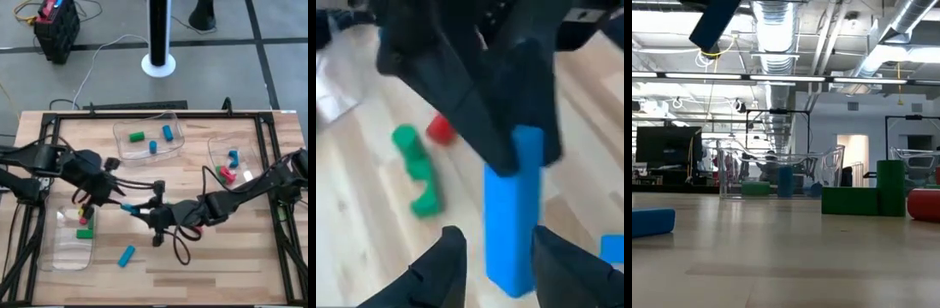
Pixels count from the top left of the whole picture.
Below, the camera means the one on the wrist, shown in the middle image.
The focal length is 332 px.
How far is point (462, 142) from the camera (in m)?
0.419
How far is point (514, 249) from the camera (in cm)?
14.8
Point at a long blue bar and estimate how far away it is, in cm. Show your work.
Position in the image: (510, 220)
Edge pixels: (484, 208), (540, 212)
Size in the image = sqrt((540 - 484)^2 + (212 - 208)^2) = 56 px
Real size: about 2.6 cm
Distance from the camera = focal length * real size / size in the image = 332 * 2.6 / 56 = 15.4 cm
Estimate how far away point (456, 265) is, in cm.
7.7
